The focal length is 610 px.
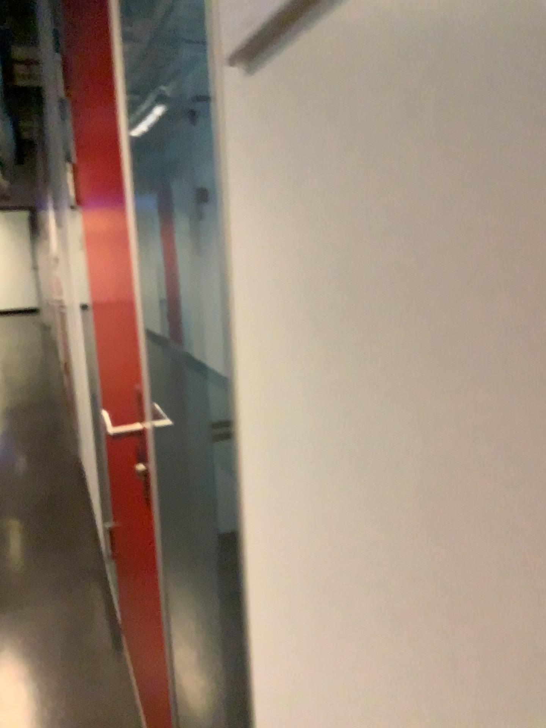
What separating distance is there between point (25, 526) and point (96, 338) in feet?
7.09

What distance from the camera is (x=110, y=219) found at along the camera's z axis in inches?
43.3

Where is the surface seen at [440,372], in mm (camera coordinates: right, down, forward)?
(69, 7, 250)

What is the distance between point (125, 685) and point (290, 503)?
5.98ft

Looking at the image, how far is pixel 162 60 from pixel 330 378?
0.71 m

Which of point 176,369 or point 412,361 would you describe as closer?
point 412,361

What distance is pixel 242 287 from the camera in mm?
480

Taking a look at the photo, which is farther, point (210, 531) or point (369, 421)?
point (210, 531)

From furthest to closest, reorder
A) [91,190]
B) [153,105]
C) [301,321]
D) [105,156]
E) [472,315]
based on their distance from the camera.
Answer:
[91,190]
[105,156]
[153,105]
[301,321]
[472,315]

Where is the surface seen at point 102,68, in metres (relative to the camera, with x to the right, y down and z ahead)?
(-0.28, -0.47, 1.00)

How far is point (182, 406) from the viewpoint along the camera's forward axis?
0.97 m

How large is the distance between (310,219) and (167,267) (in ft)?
1.99

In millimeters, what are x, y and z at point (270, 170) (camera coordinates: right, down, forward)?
(-1, -126, 416)

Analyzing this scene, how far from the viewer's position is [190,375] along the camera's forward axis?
94 cm

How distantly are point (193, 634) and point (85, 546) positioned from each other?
2011 mm

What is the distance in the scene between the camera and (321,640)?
0.40 m

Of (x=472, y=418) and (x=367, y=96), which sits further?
(x=367, y=96)

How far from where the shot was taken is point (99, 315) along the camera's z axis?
1292 millimetres

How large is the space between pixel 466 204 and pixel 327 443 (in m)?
0.19

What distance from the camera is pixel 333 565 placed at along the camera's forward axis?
14.8 inches

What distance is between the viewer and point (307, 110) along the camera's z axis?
0.35 metres

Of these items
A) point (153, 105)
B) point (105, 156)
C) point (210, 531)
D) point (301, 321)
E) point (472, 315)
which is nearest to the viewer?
point (472, 315)

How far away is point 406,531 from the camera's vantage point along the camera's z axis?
11.5 inches
